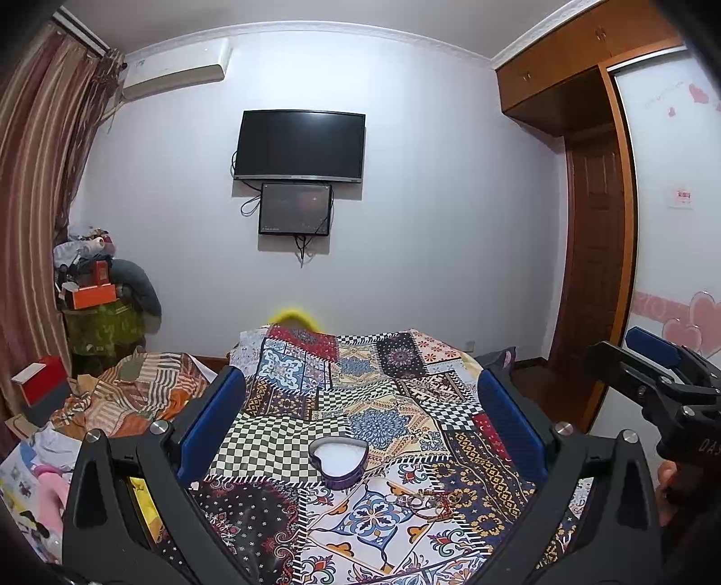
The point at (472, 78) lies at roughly 150.3 cm from the camera.
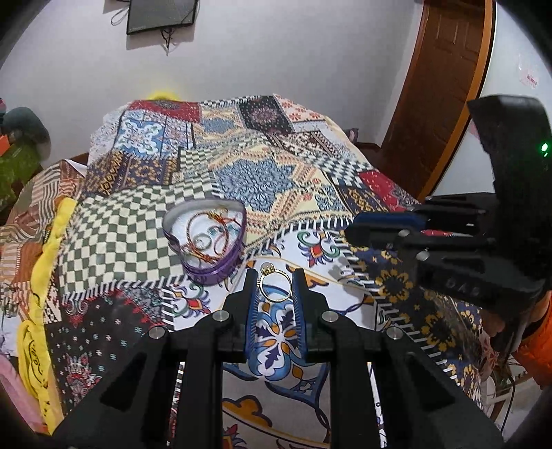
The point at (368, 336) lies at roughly 6.6 cm from the camera.
